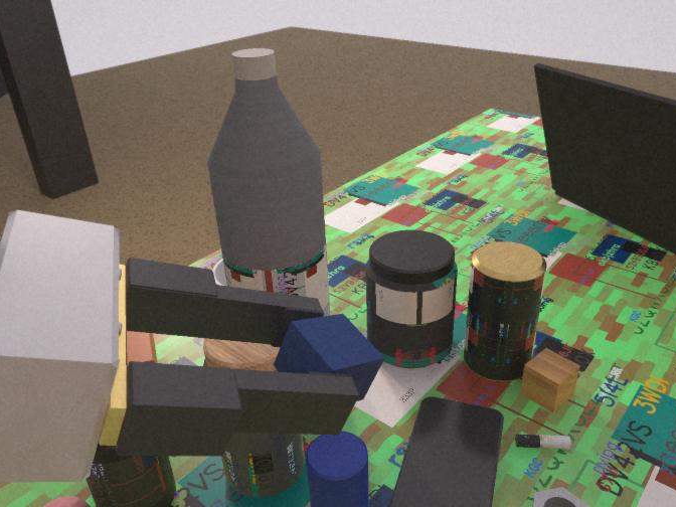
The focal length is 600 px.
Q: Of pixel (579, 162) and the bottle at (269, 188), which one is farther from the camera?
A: Pixel (579, 162).
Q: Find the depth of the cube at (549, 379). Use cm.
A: 52.2 cm.
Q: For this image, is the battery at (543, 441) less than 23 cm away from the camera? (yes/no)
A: No.
